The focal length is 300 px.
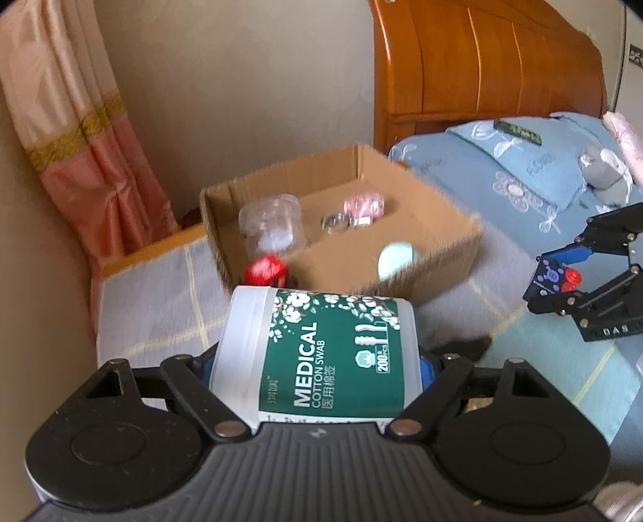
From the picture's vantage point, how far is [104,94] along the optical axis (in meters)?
0.434

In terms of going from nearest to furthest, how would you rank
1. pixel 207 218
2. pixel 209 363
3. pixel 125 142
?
pixel 209 363, pixel 207 218, pixel 125 142

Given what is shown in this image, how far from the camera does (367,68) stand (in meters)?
0.815

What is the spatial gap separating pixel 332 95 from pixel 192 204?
59.1 centimetres

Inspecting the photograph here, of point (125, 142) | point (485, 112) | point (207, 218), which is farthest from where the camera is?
point (485, 112)

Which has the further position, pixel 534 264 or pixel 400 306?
pixel 534 264

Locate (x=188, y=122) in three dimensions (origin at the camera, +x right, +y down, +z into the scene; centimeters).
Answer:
(-38.3, -43.6, 75.1)

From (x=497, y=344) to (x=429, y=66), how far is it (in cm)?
80.4

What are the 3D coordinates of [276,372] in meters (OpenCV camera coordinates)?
(-0.015, 0.038, 0.105)

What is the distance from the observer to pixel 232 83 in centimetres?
72.1

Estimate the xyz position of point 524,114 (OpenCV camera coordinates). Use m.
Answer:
(0.848, -0.638, 0.888)

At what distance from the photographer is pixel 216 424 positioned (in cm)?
6.1

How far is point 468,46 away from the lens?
26.36 inches

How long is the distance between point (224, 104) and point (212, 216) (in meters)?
0.587

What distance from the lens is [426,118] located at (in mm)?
782

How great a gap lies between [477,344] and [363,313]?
0.658 feet

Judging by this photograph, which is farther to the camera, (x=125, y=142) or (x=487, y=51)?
(x=487, y=51)

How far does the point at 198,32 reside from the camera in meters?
0.576

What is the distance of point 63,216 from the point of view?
497 mm

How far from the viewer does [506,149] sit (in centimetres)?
66.7

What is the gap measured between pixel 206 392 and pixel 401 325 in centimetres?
8.2

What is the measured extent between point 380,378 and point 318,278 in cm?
22.3

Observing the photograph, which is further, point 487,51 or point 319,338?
point 487,51
